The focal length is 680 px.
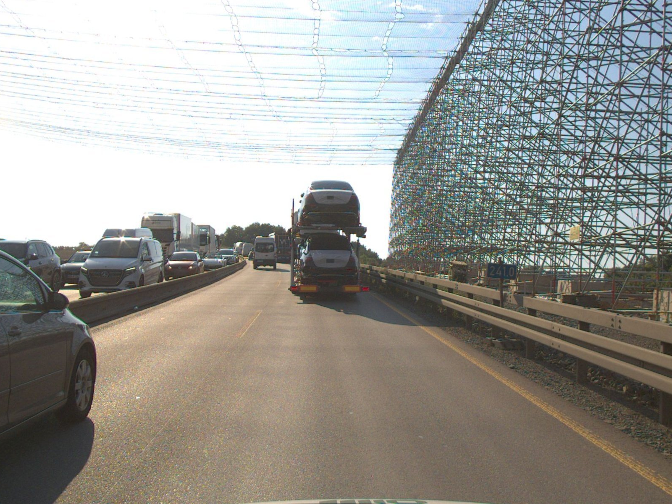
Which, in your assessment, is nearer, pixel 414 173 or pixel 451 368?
pixel 451 368

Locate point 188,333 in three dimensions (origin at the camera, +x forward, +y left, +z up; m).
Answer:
(12.62, 2.74, -1.44)

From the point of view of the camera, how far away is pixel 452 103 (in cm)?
4987

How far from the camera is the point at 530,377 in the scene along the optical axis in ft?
27.8

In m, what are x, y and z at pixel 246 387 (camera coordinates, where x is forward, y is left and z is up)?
(7.71, 1.02, -1.47)

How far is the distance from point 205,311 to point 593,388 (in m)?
11.3

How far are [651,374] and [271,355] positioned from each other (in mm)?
5514

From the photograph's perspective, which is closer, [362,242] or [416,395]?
[416,395]

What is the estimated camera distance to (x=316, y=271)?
68.1 ft

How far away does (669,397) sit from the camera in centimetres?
637

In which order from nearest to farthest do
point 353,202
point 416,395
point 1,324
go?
point 1,324
point 416,395
point 353,202

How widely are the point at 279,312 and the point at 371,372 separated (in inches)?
339

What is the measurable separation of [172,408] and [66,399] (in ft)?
4.15

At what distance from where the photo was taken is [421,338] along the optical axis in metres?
12.2

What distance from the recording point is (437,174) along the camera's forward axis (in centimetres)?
5498

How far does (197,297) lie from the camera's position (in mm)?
22011

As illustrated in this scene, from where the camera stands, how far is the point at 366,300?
70.0ft

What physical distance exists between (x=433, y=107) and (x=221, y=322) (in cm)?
4855

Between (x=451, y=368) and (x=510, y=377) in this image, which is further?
(x=451, y=368)

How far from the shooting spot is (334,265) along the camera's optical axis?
20964 millimetres

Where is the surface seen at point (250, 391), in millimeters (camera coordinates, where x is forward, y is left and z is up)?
(7467, 935, -1459)

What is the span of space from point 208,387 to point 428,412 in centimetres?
255

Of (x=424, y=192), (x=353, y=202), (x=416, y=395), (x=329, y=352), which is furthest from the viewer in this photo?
(x=424, y=192)
